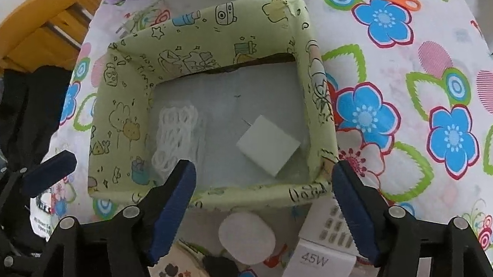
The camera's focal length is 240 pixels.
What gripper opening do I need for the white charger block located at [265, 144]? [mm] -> 45 millimeters
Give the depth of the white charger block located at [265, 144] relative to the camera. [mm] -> 207 millimeters
